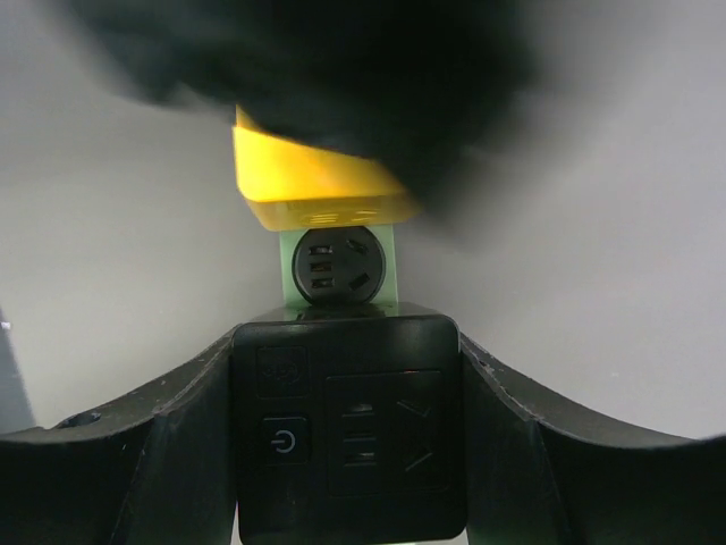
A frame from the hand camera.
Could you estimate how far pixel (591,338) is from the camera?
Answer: 23.6 centimetres
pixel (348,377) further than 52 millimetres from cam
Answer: yes
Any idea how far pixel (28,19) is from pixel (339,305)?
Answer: 17.3 centimetres
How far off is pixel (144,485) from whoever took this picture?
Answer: 6.7 centimetres
